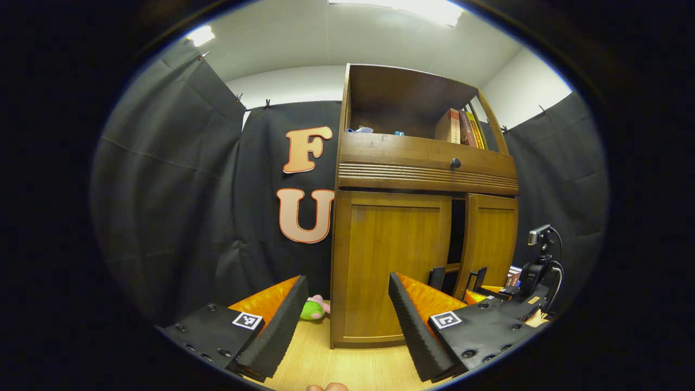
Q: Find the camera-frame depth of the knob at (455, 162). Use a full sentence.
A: Looking through the camera, the knob at (455, 162) is about 35.2 cm away.
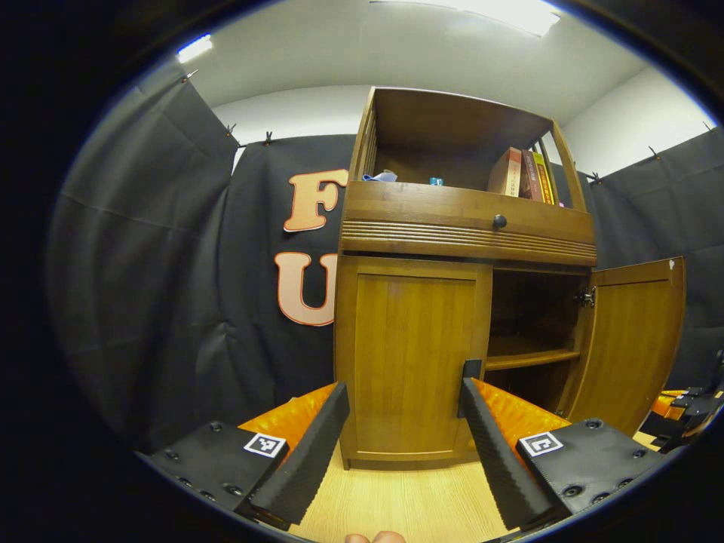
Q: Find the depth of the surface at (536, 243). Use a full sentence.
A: Looking through the camera, the surface at (536, 243) is about 37.6 cm away.
